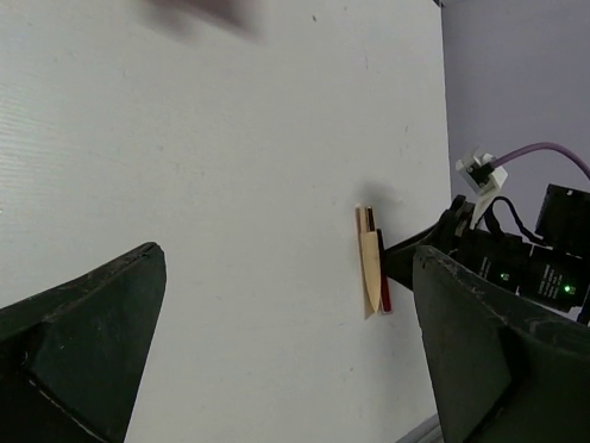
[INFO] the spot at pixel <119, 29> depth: 30.5 centimeters
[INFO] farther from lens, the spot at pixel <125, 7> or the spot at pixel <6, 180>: The spot at pixel <125, 7>
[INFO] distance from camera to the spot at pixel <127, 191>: 30.6 centimeters
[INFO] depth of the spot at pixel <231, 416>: 36.8 centimeters
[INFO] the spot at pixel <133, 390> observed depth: 12.7 centimeters
